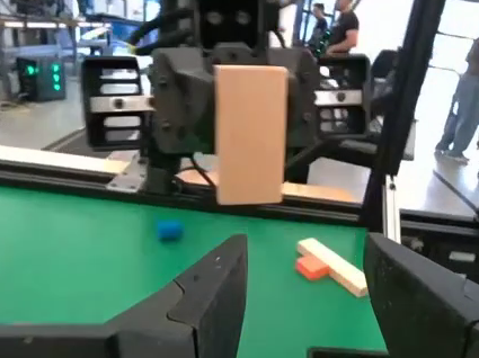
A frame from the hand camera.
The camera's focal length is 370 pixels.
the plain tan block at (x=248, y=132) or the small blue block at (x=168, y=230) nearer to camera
plain tan block
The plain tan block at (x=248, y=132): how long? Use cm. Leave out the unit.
6.2
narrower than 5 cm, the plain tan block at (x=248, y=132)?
yes
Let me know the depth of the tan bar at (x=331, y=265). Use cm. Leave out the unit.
47.5
